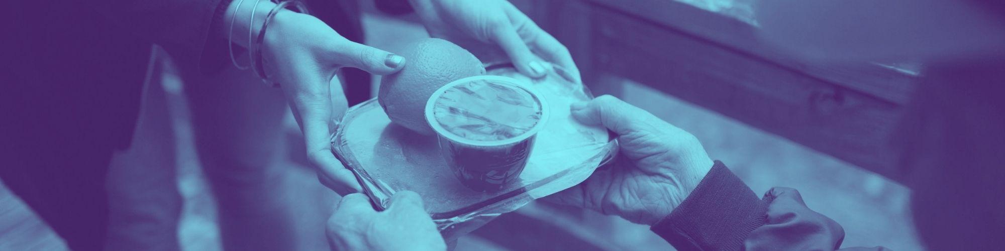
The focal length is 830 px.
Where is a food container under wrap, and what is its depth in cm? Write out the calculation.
Position in the image: (438, 182)
Endpoints: (345, 166), (615, 144)
Span in pixels = √((615 - 345)² + (166 - 144)²) = 271 px
Actual span ≈ 21.4 cm
Distance from the camera = focal length × actual span / span in pixels = 830 × 21.4 / 271 = 65.5 cm
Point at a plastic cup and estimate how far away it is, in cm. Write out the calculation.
Position in the image: (485, 128)
Endpoints: (472, 76), (501, 187)
Span in pixels = √((501 - 472)² + (187 - 76)²) = 115 px
Actual span ≈ 8.3 cm
Distance from the camera = focal length × actual span / span in pixels = 830 × 8.3 / 115 = 59.9 cm
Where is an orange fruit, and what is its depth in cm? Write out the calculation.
Position in the image: (423, 79)
Endpoints: (387, 114), (459, 46)
Span in pixels = √((459 - 387)² + (114 - 46)²) = 99 px
Actual span ≈ 7.6 cm
Distance from the camera = focal length × actual span / span in pixels = 830 × 7.6 / 99 = 63.7 cm
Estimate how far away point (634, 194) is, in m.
0.732
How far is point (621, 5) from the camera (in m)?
0.914
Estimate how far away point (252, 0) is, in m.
0.716
